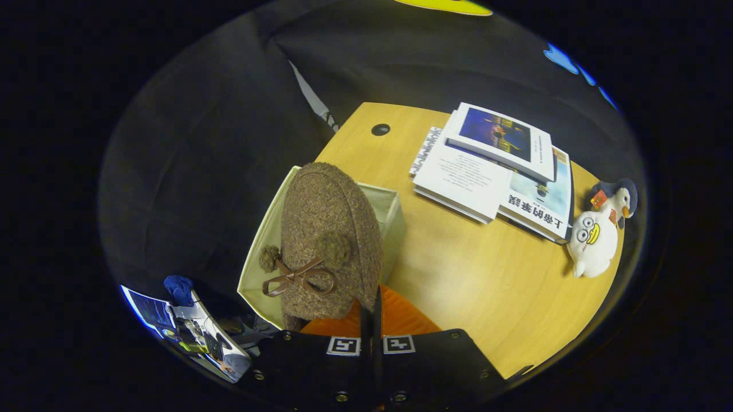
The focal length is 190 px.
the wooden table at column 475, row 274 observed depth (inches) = 12
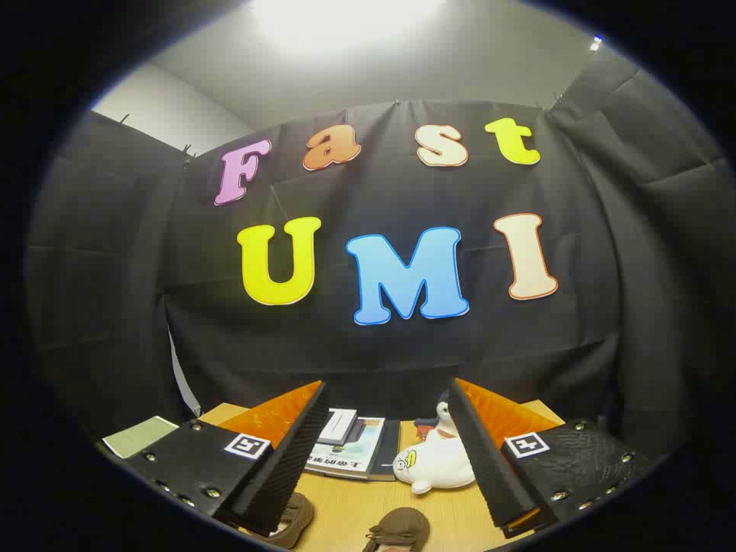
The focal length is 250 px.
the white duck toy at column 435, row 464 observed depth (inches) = 12
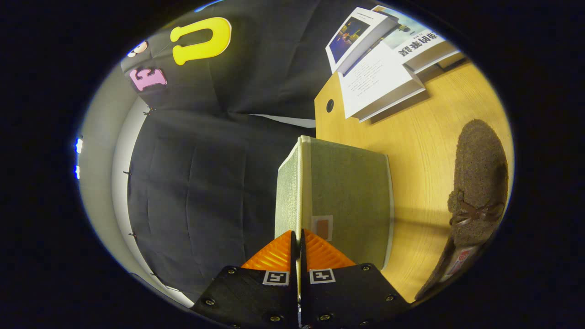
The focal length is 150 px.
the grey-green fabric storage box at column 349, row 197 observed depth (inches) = 7
